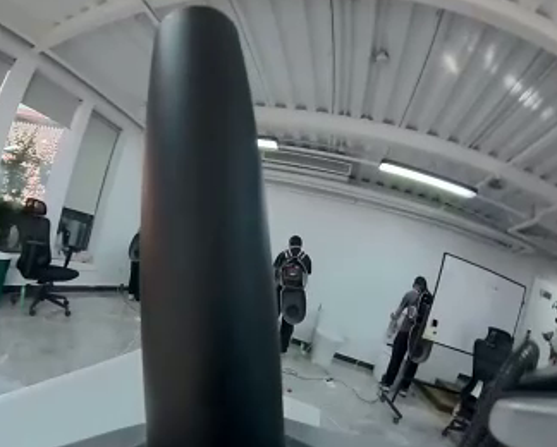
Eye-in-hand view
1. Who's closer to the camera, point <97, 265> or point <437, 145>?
point <437, 145>
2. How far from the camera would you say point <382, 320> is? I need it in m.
3.76 m
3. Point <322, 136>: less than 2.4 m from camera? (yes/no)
no
